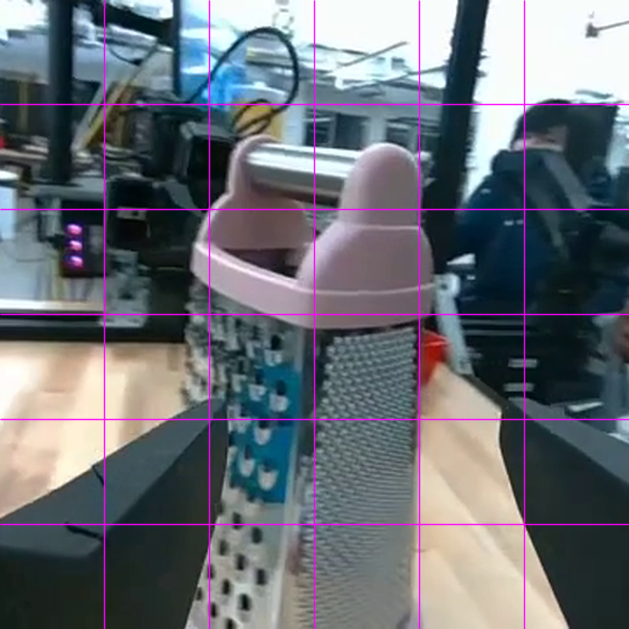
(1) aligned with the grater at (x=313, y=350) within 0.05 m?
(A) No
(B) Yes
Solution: B
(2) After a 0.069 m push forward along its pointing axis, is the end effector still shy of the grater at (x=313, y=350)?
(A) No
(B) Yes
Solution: B
